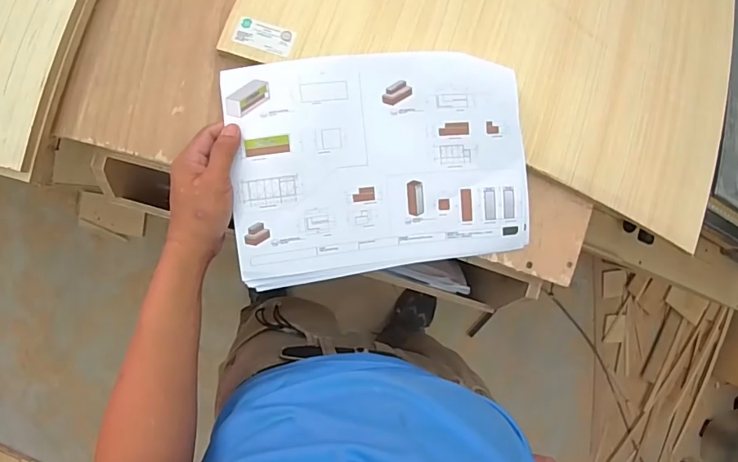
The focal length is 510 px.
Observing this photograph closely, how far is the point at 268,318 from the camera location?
614 mm

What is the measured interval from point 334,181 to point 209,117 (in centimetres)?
14.5

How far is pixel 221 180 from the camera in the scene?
1.447 feet

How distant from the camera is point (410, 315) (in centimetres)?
134.2

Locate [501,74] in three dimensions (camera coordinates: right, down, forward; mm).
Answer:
(139, -164, 494)

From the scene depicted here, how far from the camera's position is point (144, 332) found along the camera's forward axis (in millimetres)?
402

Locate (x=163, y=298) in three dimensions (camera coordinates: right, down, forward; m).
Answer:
(-0.180, 0.057, 0.412)

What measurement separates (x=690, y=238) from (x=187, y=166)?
595 mm

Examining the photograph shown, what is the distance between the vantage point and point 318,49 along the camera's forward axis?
0.483 metres

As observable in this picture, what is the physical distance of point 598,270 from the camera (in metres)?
1.469

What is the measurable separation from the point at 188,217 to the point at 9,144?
0.213m

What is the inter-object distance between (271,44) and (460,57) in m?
0.190

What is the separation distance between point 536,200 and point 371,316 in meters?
0.902

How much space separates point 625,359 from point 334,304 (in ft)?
3.335

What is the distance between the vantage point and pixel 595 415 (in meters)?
1.527

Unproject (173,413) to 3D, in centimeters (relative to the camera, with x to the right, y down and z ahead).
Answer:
(-16.4, 15.3, 38.1)

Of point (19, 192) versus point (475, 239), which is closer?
point (475, 239)

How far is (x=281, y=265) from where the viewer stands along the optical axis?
0.490 m

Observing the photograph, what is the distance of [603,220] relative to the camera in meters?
0.878

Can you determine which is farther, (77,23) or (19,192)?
(19,192)
